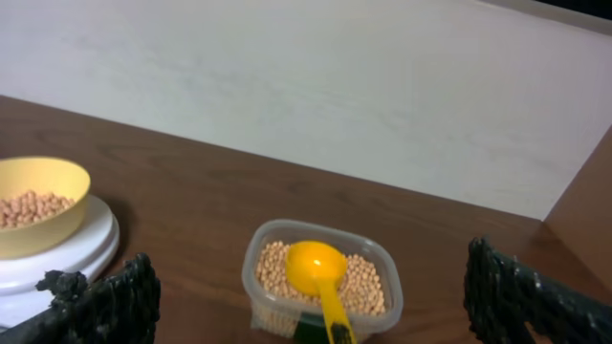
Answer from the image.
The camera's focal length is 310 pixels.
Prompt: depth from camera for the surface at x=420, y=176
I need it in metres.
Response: 0.649 metres.

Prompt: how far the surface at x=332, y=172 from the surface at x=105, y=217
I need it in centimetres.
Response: 41.4 centimetres.

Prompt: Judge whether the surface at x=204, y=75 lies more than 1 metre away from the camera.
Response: Nope.

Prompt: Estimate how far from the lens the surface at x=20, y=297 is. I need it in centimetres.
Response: 26.8 centimetres.

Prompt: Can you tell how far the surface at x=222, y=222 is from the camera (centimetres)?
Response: 44.2 centimetres.

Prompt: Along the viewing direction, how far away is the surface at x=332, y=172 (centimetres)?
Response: 64.6 centimetres.

